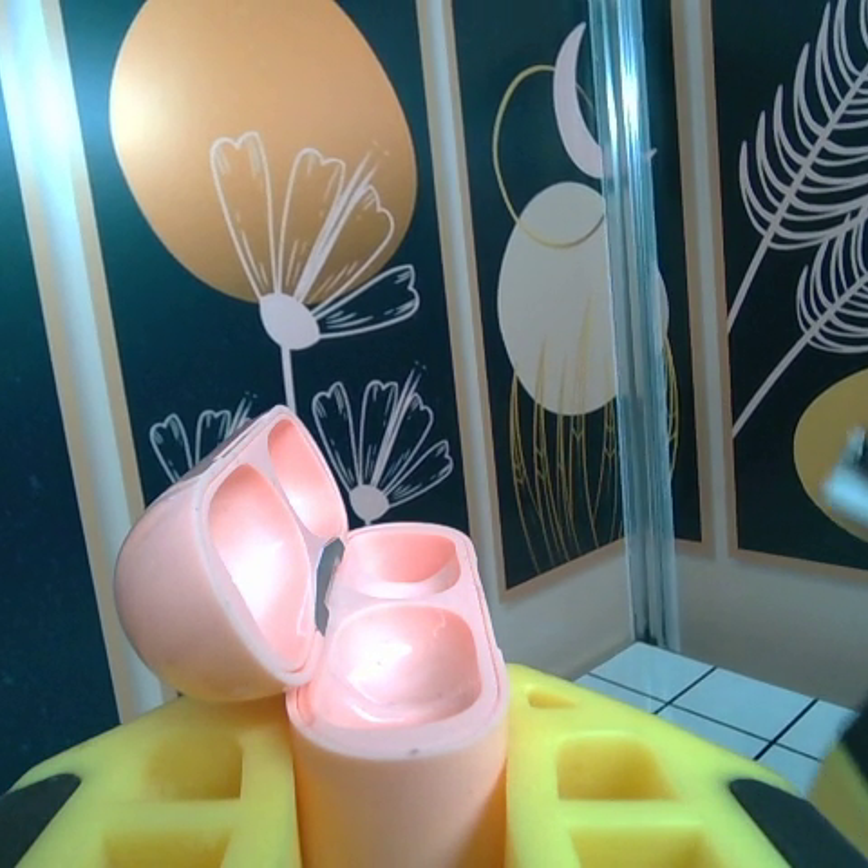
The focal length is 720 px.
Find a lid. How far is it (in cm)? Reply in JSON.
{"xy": [219, 565], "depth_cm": 6.2}
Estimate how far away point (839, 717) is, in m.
0.647
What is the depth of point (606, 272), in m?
0.819
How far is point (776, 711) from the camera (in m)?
0.667
